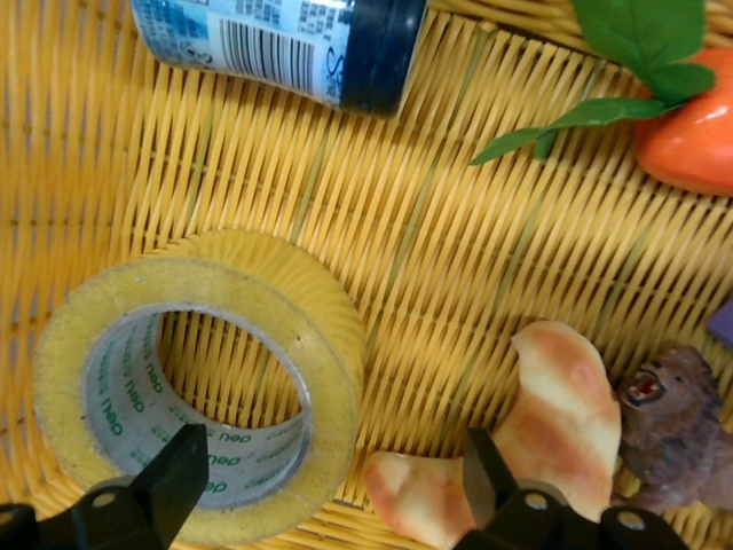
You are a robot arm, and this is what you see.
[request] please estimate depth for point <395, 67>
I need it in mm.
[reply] 123 millimetres.
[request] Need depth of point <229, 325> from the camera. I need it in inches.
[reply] 7.9 inches.
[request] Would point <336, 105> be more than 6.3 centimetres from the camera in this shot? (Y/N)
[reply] Y.
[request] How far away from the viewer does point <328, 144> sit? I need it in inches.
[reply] 6.8 inches.
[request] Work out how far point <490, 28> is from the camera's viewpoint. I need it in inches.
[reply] 6.1 inches.
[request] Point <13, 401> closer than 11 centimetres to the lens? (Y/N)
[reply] N.
